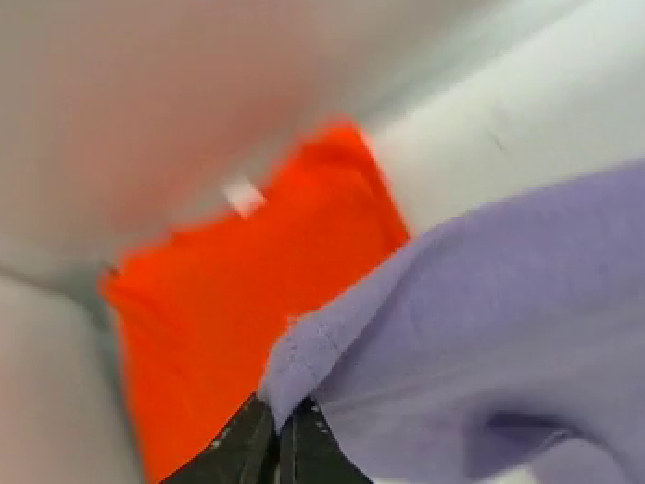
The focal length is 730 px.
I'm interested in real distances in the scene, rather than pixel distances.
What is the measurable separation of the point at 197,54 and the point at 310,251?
145 mm

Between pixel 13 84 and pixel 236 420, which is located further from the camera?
pixel 13 84

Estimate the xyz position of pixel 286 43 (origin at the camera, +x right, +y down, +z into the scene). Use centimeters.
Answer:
(-2.3, -12.6, 48.3)

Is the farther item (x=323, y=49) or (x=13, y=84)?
(x=323, y=49)

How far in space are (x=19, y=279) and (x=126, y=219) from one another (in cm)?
10.8

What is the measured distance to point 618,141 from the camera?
468mm

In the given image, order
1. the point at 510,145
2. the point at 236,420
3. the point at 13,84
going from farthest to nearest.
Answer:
1. the point at 510,145
2. the point at 13,84
3. the point at 236,420

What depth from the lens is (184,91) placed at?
486 millimetres

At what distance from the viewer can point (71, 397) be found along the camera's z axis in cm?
58.5

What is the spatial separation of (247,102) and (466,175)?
15.9 centimetres

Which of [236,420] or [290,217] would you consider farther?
[290,217]

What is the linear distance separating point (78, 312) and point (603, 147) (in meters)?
0.458

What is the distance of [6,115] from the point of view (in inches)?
17.52

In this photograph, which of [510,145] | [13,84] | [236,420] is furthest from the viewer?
[510,145]

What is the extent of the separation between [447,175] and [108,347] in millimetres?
343

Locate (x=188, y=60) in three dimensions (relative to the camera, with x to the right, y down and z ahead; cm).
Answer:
(-8.3, -11.1, 46.2)

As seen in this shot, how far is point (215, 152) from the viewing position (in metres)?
0.557

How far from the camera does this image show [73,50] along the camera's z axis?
0.422 metres

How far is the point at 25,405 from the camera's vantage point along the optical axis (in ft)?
1.752

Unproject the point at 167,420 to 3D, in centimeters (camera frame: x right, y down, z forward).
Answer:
(-11.3, 12.9, 51.3)

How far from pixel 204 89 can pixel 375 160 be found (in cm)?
12.2

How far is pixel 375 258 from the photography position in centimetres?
48.2

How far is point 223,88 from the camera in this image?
0.496 metres
